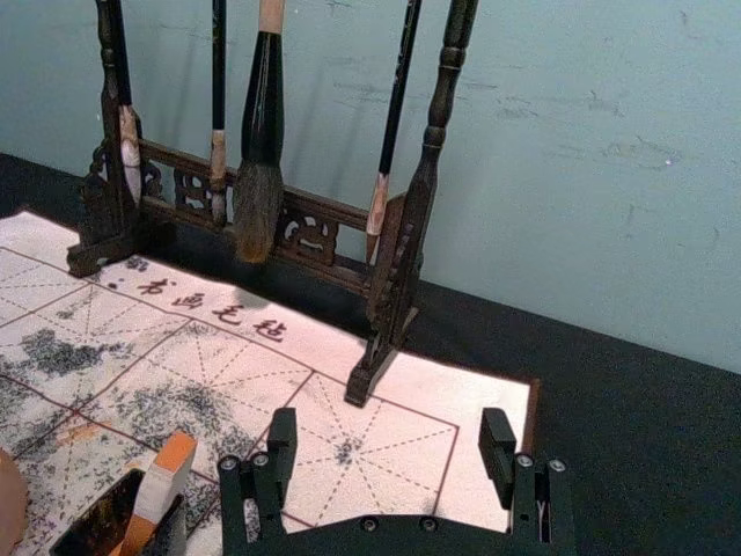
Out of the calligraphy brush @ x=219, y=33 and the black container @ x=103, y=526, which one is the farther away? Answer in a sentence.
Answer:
The calligraphy brush is deeper.
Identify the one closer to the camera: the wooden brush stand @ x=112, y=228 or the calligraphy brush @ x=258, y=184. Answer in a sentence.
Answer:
The calligraphy brush sits closer.
